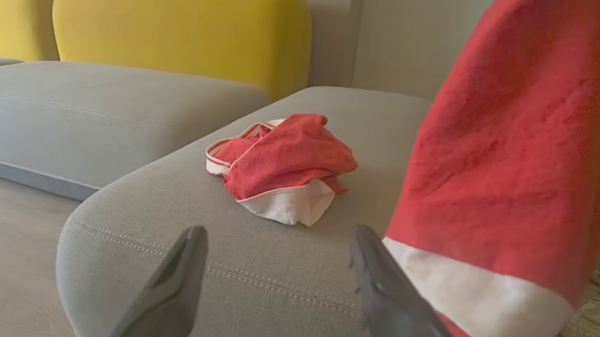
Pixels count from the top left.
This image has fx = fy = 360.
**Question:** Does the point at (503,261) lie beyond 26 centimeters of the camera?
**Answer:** nope

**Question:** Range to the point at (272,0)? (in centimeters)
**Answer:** 124.6 centimeters

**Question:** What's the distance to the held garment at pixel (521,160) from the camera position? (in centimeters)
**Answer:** 14.5 centimeters

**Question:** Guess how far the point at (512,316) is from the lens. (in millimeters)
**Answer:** 130 millimeters

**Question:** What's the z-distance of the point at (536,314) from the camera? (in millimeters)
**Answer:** 129 millimeters

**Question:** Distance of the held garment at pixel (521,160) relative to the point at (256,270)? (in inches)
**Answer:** 12.4 inches

